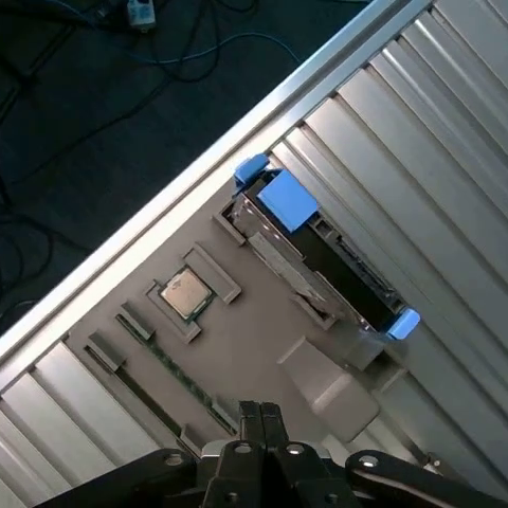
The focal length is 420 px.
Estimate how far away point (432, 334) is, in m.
0.37
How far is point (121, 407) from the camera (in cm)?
36.5
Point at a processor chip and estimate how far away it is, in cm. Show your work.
Pixel: (185, 293)
Endpoints: (171, 279), (202, 309)
Apparent size = sqrt((202 - 171)**2 + (309 - 279)**2) = 43 px
Actual size ~ 3.6 cm
Depth = focal length * actual size / apparent size = 420 * 3.6 / 43 = 35.2 cm
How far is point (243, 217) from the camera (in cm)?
26.0
